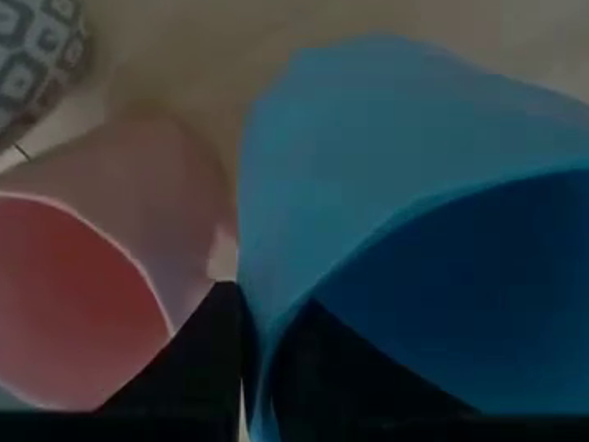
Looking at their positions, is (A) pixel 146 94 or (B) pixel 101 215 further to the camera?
(A) pixel 146 94

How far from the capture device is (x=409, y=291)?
0.156m

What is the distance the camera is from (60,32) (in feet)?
0.598

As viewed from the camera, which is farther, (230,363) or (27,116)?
(27,116)

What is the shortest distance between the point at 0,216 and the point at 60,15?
0.078 meters

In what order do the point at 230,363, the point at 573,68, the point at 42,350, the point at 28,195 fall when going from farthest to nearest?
the point at 573,68, the point at 42,350, the point at 28,195, the point at 230,363

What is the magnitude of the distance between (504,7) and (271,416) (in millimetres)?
154

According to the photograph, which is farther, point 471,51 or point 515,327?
point 471,51

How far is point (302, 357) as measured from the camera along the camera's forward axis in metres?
0.078

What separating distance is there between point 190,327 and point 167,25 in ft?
0.490

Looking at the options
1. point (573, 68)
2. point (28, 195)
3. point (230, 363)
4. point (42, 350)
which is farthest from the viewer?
point (573, 68)

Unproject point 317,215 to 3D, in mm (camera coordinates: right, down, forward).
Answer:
(3, -1, 89)

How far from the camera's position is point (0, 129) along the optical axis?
6.06 inches

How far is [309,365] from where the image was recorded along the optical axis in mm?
75

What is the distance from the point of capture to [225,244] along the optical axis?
0.642 feet

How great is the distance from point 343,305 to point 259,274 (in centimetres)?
5.7

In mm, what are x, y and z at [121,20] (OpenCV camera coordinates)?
(-67, -77, 198)

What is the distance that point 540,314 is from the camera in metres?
0.143

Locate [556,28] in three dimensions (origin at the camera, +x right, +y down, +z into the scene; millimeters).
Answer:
(83, -62, 184)

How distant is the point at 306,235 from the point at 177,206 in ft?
0.330

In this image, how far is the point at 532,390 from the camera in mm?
133

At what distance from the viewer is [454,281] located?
0.156 m

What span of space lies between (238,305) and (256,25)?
13.2cm
